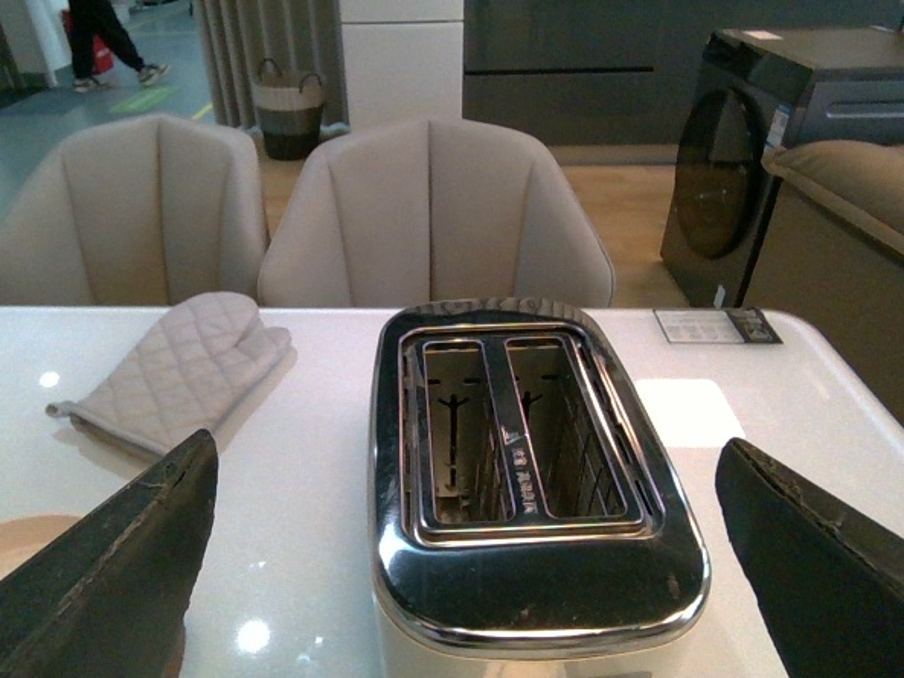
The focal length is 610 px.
(1) By how much should the gripper move forward to bring its tips level with the boxy silver-white toaster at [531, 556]? Use a full sentence.
Solution: The axial distance from the jaws to the boxy silver-white toaster is 100 millimetres.
(2) Which way is the boxy silver-white toaster from the gripper, left or right? Use a full sentence.
Solution: In this image, the boxy silver-white toaster sits on the gripper's right.
